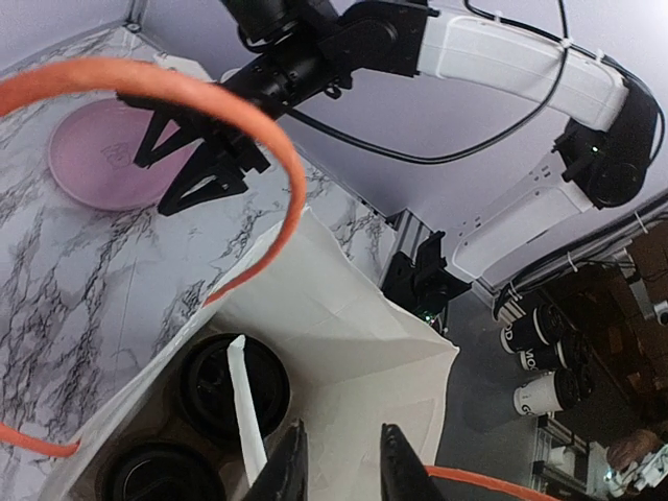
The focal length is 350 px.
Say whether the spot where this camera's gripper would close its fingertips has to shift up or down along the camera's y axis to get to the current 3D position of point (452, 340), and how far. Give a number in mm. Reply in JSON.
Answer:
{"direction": "down", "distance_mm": 95}

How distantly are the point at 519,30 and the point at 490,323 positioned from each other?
596 mm

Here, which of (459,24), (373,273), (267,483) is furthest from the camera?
(373,273)

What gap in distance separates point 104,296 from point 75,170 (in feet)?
0.571

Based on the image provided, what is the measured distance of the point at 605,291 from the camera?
2.460 meters

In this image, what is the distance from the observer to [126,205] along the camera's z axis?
14.65 inches

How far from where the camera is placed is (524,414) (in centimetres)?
60.7

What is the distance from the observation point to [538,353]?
646 mm

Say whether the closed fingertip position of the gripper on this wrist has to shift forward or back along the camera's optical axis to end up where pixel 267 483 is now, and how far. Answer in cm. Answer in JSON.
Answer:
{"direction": "back", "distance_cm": 3.0}

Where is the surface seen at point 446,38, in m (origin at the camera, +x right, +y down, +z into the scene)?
(0.077, -0.161, 0.216)

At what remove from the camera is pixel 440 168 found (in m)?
0.612

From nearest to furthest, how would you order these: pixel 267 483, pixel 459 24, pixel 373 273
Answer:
1. pixel 267 483
2. pixel 459 24
3. pixel 373 273

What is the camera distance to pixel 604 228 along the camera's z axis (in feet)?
1.766

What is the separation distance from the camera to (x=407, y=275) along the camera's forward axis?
0.570 metres

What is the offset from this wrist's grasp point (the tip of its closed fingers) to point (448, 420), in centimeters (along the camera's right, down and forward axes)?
(17.3, 20.9, 41.8)

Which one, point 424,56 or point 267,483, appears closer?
point 267,483

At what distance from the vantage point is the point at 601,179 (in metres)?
0.256

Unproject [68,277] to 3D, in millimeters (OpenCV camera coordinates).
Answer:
(-299, 21, 308)

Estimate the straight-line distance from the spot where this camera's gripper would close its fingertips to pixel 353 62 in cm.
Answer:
24.6

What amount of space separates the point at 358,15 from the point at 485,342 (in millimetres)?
618

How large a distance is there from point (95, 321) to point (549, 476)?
2.780ft

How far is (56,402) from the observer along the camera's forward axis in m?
0.249

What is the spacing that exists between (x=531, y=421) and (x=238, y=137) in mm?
759

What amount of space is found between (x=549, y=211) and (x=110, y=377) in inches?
19.12

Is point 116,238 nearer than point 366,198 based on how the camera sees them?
Yes

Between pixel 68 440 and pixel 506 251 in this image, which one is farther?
pixel 506 251

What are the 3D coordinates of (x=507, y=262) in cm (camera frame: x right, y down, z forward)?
(35.0, 1.0, 68.3)
